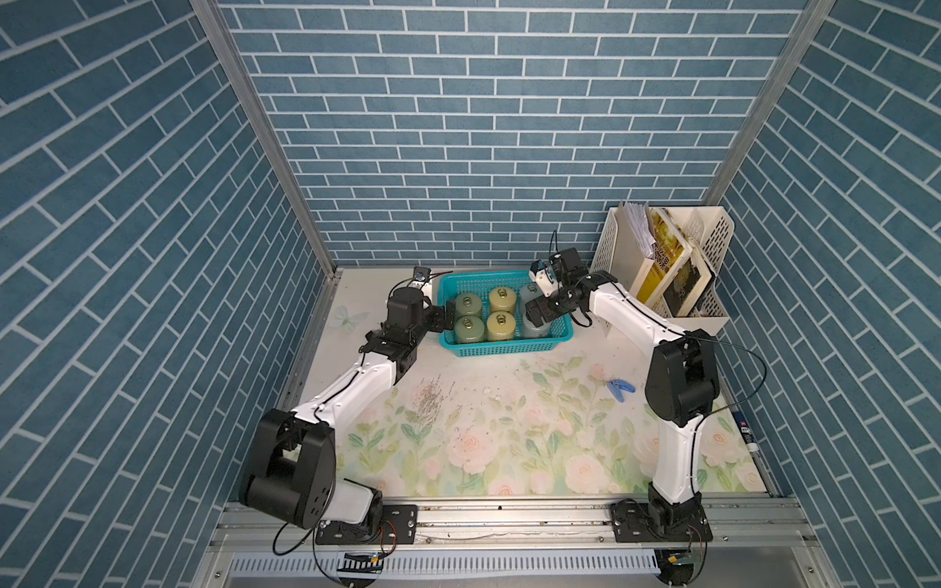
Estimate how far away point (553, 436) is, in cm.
87.5
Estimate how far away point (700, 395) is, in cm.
55.1
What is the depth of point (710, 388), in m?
0.56
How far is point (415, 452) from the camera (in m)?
0.85
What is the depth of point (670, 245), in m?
0.95
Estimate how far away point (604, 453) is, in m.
0.85
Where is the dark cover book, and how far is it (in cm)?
(693, 275), 95.4 cm
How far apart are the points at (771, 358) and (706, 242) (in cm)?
39.5
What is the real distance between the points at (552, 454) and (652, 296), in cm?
52.6
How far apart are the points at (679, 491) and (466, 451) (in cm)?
44.6
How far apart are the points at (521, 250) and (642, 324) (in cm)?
68.4
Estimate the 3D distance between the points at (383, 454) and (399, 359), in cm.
35.9
